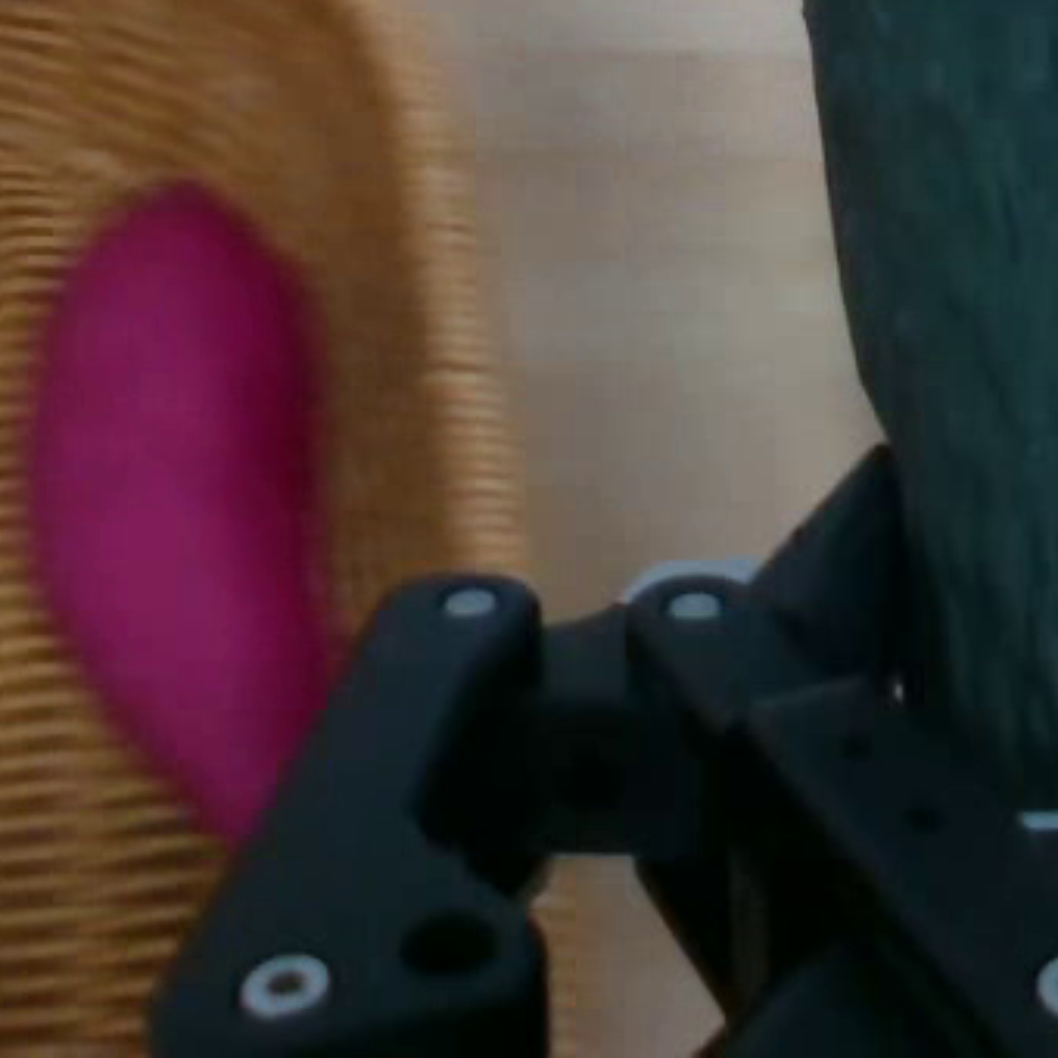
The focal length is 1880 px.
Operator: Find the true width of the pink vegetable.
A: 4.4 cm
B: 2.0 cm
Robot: A
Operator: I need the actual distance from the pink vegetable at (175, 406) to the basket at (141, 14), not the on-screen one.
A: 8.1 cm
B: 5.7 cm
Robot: A
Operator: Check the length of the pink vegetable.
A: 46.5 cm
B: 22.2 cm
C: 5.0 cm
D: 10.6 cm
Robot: D
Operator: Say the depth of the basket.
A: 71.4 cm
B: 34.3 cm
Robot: B
